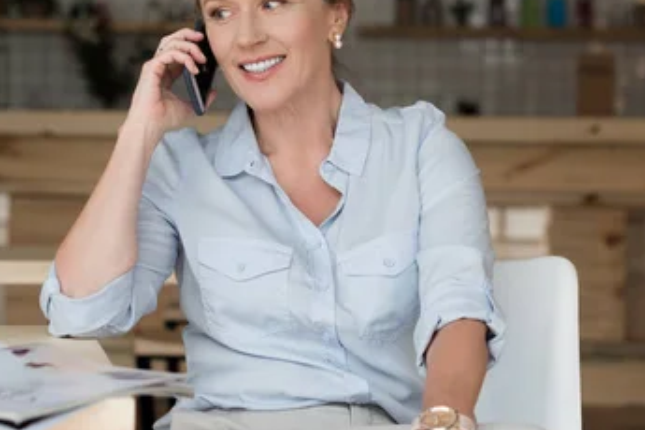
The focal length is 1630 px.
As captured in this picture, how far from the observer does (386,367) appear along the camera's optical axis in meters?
1.85

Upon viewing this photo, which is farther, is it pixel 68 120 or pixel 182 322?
pixel 68 120

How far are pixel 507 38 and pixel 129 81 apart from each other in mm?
1770

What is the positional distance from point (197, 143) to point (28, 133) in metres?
3.61

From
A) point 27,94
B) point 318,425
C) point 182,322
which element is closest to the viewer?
point 318,425

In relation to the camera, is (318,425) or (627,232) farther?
(627,232)

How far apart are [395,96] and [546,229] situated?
205 centimetres

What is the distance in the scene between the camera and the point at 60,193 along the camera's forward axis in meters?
5.45

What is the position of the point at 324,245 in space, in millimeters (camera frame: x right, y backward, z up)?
(2, -1848, -35)

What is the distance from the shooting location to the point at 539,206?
5477 mm

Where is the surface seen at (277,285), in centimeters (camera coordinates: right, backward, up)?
(-5, -183, -8)

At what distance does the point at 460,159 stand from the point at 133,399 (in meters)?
0.77

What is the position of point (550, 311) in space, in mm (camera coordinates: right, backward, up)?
(266, -1912, -112)

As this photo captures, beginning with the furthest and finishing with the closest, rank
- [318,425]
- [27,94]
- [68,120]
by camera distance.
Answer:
[27,94] → [68,120] → [318,425]

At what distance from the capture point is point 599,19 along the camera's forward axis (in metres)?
7.35

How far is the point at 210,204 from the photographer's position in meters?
1.89

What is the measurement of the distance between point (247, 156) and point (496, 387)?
44 centimetres

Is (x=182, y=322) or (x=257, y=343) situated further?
(x=182, y=322)

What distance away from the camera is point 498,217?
5.51 m

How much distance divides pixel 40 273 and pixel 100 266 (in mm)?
1105

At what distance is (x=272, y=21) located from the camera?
1.89 m

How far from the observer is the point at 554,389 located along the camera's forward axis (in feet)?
6.24

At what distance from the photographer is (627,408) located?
5317 millimetres
